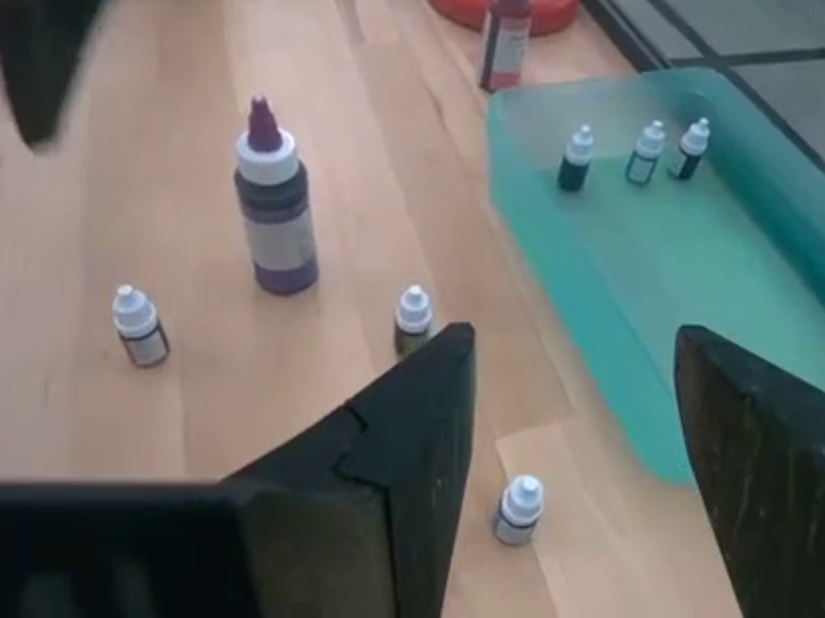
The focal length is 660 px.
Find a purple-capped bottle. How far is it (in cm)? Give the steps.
Pixel: (271, 185)
Edge pixels: (241, 203), (307, 188)
Size in pixels = √((307 − 241)² + (203 − 188)²) = 68 px
Actual size ≈ 3.2 cm
Depth = focal length × actual size / size in pixels = 660 × 3.2 / 68 = 31.1 cm
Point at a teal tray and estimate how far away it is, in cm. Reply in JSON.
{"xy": [743, 251], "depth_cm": 44.7}
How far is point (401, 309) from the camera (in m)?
0.331
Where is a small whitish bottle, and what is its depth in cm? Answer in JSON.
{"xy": [521, 505], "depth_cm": 27.5}
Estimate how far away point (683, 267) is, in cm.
42.9
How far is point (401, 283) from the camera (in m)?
0.387
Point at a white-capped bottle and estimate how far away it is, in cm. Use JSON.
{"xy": [139, 327], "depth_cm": 30.6}
